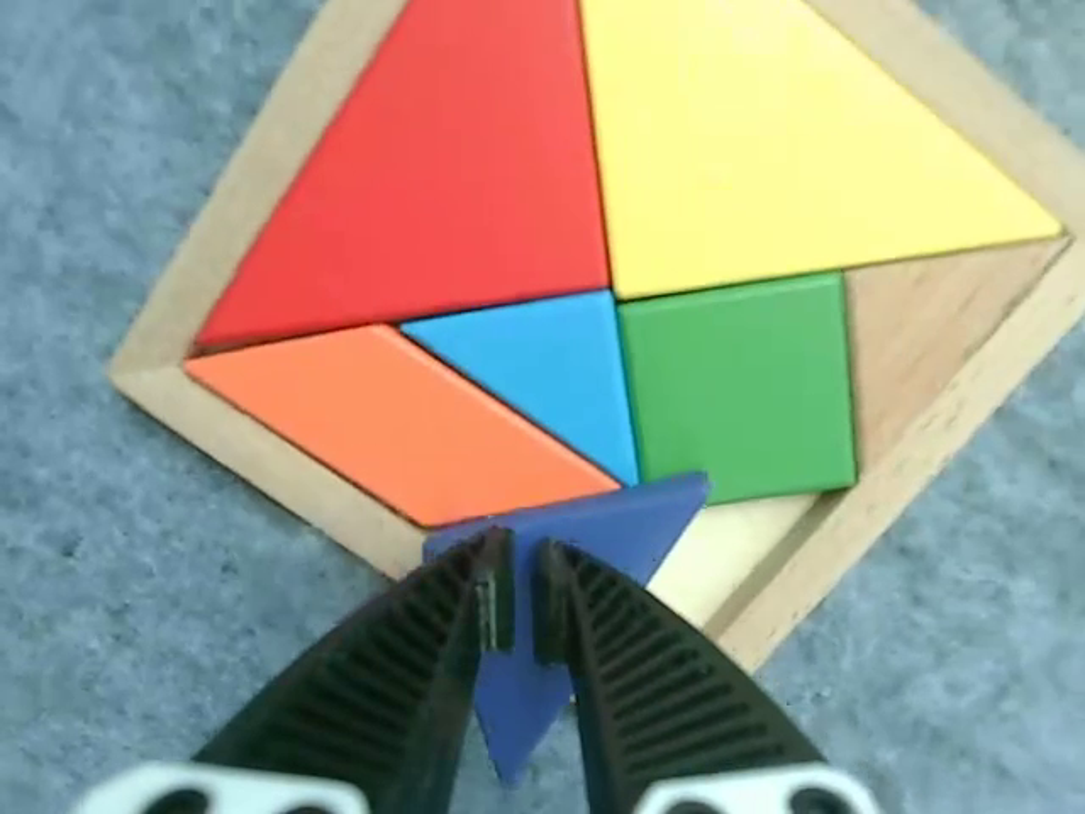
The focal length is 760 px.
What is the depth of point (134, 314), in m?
0.132
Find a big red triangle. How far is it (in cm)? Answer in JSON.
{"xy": [460, 170], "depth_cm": 11.6}
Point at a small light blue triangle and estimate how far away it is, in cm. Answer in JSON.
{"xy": [543, 363], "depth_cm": 12.2}
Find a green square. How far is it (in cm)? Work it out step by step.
Pixel: (738, 382)
Edges: (631, 405), (850, 378)
Apparent span = sqrt((850 - 631)**2 + (405 - 378)**2) = 221 px
Actual span ~ 3.5 cm
Depth = focal length * actual span / apparent span = 760 * 3.5 / 221 = 12.0 cm
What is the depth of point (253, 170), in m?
0.118
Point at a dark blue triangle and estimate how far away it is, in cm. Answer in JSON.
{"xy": [594, 528], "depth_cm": 12.6}
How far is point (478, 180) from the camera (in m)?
0.116
